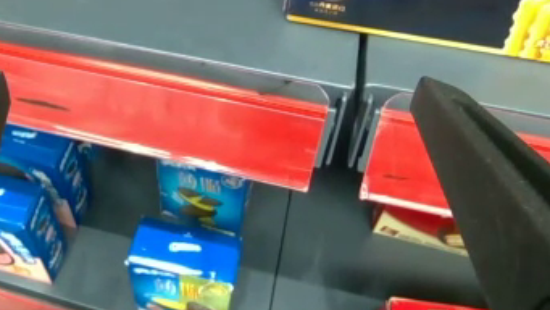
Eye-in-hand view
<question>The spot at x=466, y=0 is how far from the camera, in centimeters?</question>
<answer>21.9</answer>
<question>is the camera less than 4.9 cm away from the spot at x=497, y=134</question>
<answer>no</answer>
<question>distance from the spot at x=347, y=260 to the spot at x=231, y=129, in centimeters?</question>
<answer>43.7</answer>
